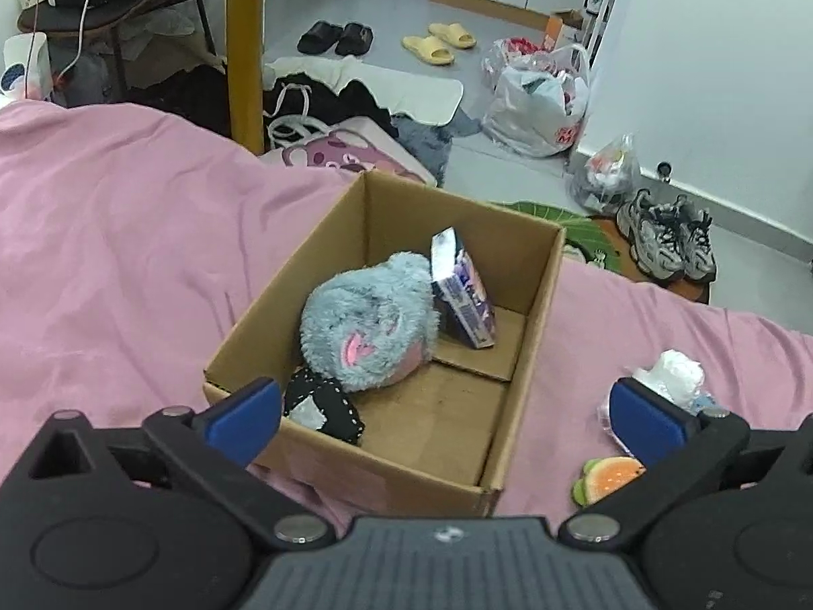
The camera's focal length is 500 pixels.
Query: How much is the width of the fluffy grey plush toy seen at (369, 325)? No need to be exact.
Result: roughly 9 centimeters
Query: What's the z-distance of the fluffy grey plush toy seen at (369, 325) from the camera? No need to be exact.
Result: Looks like 31 centimeters.
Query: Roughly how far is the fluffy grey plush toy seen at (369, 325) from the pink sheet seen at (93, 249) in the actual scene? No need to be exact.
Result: That's roughly 27 centimeters.
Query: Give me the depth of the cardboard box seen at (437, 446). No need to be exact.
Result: Its depth is about 31 centimeters.
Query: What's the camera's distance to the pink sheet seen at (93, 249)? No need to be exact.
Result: Estimated at 36 centimeters.
